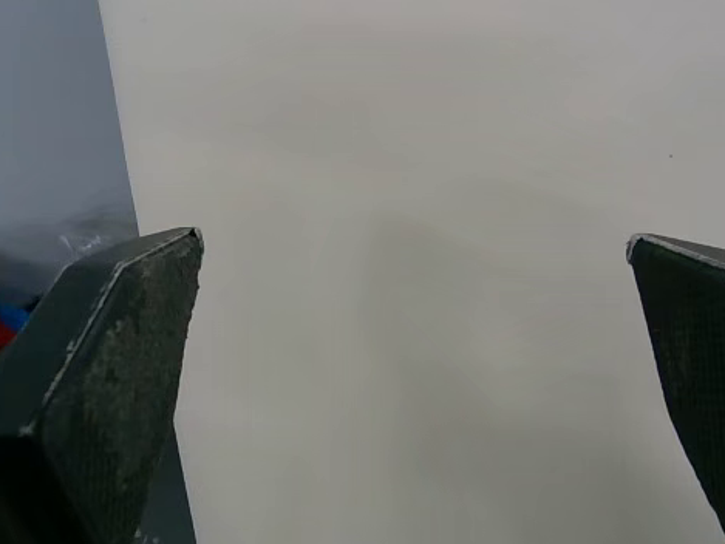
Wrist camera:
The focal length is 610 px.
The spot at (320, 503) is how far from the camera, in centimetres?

It's 14.6 cm away.

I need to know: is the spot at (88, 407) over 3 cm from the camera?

Yep

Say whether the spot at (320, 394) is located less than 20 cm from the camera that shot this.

Yep

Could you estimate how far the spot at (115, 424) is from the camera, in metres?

The depth is 0.068 m.

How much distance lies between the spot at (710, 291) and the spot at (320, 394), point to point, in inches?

I get 4.1 in.

